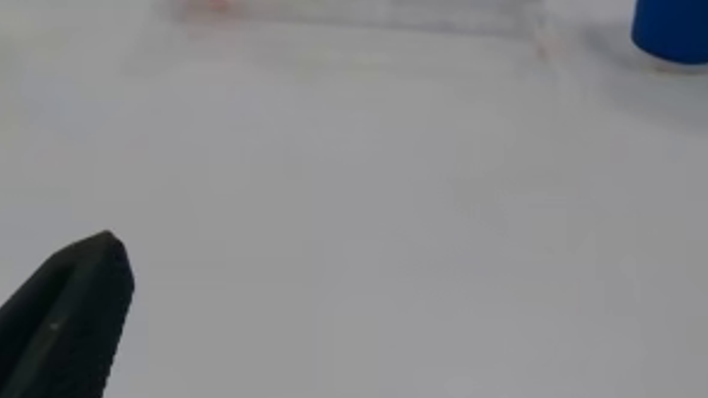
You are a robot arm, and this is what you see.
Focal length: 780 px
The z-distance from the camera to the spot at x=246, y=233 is 35.8 centimeters.
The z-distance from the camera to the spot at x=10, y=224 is 35.6 centimeters.
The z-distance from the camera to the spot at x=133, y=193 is 38.0 centimeters.
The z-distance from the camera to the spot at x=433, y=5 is 54.6 centimeters.
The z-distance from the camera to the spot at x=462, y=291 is 33.2 centimeters.
